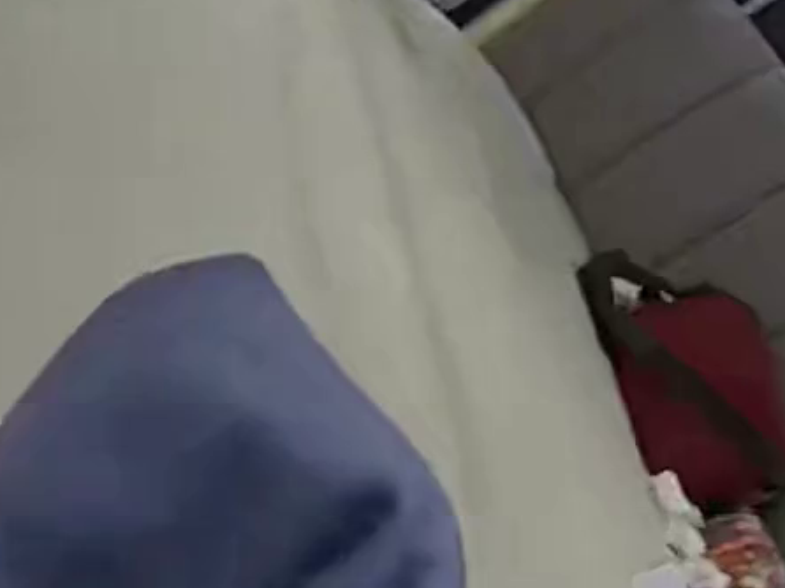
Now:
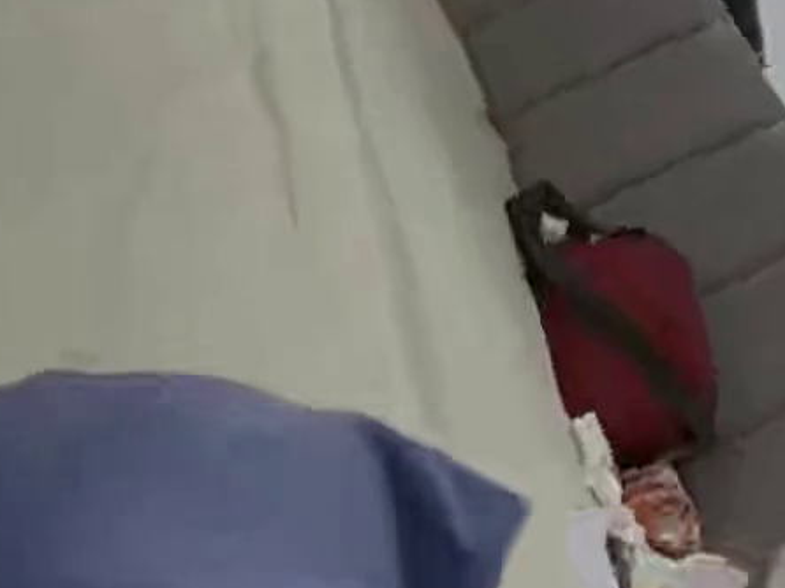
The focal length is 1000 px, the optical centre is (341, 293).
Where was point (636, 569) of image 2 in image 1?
out of view
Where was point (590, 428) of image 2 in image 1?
[669, 486]
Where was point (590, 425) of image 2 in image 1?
[669, 483]
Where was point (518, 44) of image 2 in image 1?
[580, 111]
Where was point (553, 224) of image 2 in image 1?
[625, 288]
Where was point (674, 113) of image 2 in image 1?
[732, 165]
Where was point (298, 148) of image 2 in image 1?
[332, 289]
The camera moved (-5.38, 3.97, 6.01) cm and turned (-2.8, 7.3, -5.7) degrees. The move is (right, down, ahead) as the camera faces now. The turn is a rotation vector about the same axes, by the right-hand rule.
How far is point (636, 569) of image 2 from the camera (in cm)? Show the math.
In image 1: out of view, so can't triangulate
Depth by eye ≈ 81.4 cm
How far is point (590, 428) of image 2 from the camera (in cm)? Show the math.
In image 1: (669, 486)
Lens distortion: too large to triangulate
Depth by eye ≈ 89.1 cm
